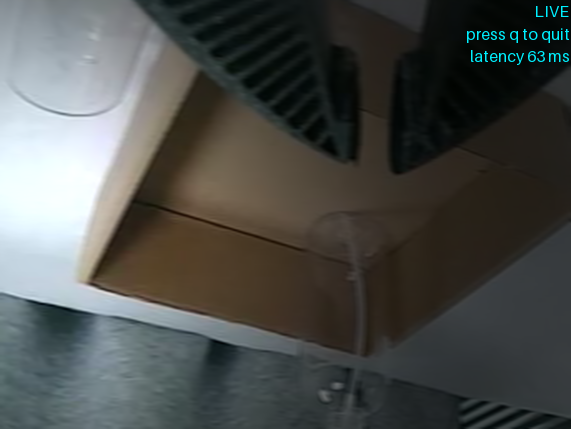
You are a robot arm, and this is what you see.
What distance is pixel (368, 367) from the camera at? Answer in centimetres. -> 33.3 cm
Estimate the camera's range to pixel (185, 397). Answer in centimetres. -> 47.0 cm
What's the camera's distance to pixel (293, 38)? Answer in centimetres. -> 10.5 cm
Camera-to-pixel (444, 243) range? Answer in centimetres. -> 34.3 cm
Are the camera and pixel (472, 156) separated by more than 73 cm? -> no
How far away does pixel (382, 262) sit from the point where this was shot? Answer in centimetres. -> 39.2 cm
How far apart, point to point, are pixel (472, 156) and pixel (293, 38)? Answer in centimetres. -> 23.7 cm
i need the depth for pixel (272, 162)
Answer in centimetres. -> 34.6 cm
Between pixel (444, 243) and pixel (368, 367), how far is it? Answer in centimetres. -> 6.8 cm
